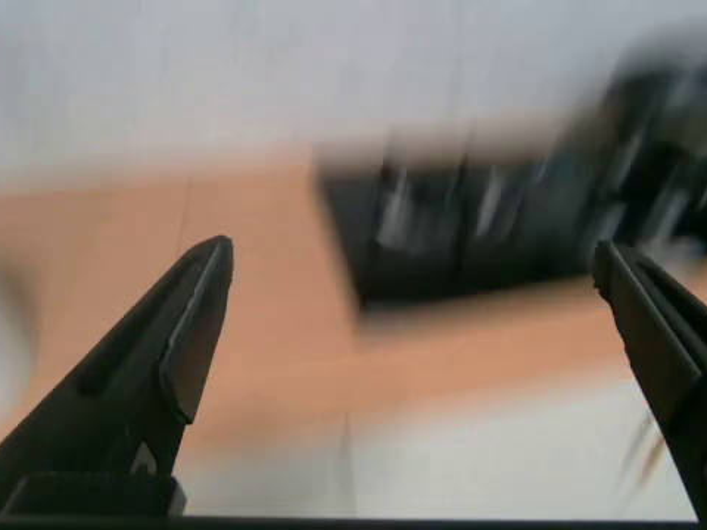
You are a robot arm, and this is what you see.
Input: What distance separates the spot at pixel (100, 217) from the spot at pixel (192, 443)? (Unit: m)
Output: 0.370 m
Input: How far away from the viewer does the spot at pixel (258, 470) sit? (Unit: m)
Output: 0.451 m
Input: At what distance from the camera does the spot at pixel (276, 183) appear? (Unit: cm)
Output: 66.7 cm
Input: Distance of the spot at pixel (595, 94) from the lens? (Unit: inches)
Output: 35.8 in
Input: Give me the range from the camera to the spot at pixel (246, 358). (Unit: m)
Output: 0.428 m
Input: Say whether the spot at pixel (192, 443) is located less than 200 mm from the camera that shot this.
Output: no
